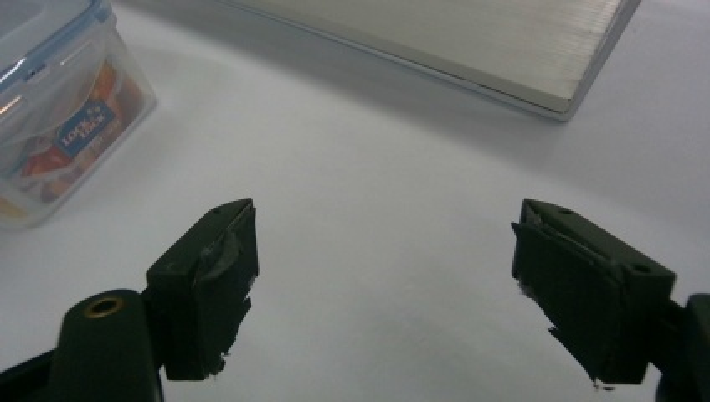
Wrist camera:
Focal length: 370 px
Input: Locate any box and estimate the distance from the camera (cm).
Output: (57, 108), 18.2 cm
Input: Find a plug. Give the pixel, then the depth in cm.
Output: No plug in view.
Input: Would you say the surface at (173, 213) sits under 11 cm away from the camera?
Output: Nope.
